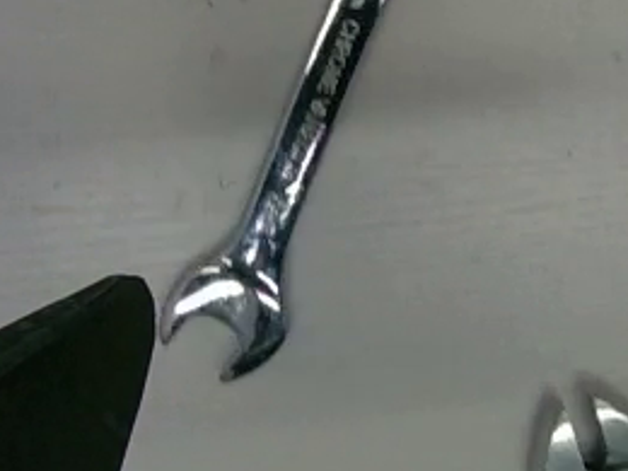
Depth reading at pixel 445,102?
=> about 231 millimetres
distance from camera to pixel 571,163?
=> about 235 millimetres
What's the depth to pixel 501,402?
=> about 259 millimetres
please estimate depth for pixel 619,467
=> about 255 millimetres
